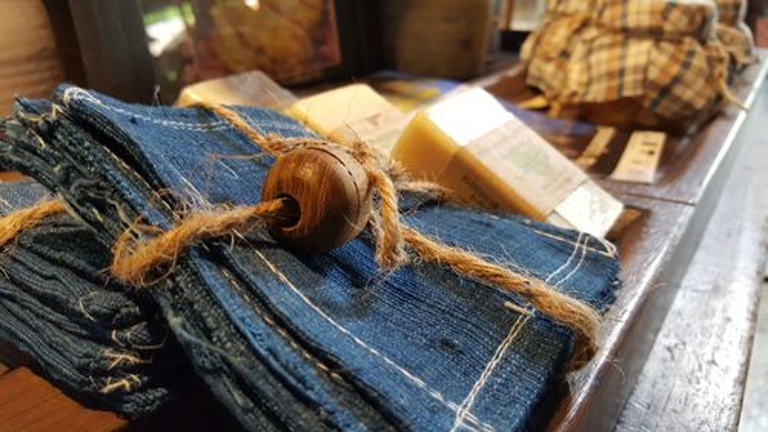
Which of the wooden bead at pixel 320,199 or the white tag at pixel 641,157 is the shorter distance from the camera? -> the wooden bead
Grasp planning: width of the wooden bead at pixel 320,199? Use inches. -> 1.0 inches
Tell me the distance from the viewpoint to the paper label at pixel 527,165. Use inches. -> 11.7 inches
